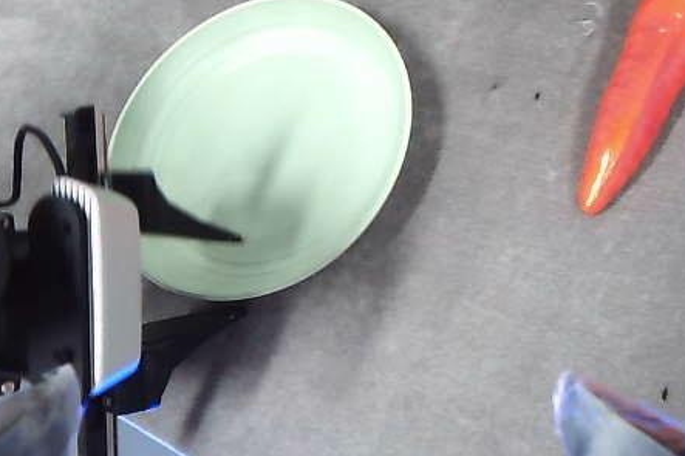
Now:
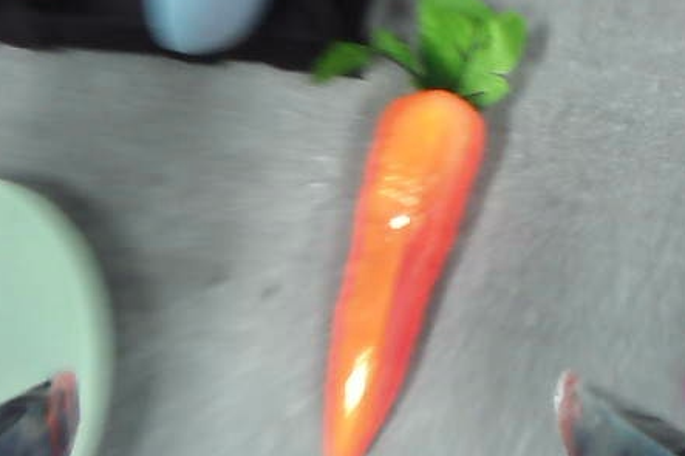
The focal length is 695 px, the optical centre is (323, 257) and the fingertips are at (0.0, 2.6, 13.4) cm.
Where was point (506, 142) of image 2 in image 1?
out of view
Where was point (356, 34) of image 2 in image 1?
out of view
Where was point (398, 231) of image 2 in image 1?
[662, 37]
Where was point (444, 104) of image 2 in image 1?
out of view
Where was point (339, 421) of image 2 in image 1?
[593, 176]
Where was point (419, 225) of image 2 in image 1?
[680, 36]
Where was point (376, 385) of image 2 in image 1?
[626, 154]
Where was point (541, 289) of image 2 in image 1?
out of view
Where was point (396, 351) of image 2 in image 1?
[646, 131]
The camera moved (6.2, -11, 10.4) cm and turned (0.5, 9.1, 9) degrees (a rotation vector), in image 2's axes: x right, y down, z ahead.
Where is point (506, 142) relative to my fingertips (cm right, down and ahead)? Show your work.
Match in image 1: out of view, so can't triangulate
Depth by eye ≈ 27.5 cm
Right of the camera = (x - centre x) × depth / focal length = (506 - 323) × 27.5 / 695 = 7.2 cm
Down from the camera = (y - centre y) × depth / focal length = (142 - 257) × 27.5 / 695 = -4.6 cm
From the fingertips = (right, down, depth) - fingertips = (7.2, -4.6, 27.5) - (0.0, 2.6, 13.4) = (7.2, -7.2, 14.1) cm
Between the fingers? no
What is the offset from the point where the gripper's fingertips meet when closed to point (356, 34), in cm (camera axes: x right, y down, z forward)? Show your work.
Match in image 1: out of view, so can't triangulate
Depth by eye ≈ 29.8 cm
Right of the camera = (x - centre x) × depth / focal length = (356 - 323) × 29.8 / 695 = 1.4 cm
Down from the camera = (y - centre y) × depth / focal length = (34 - 257) × 29.8 / 695 = -9.6 cm
From the fingertips = (right, down, depth) - fingertips = (1.4, -9.6, 29.8) - (0.0, 2.6, 13.4) = (1.4, -12.2, 16.4) cm
Between the fingers? no
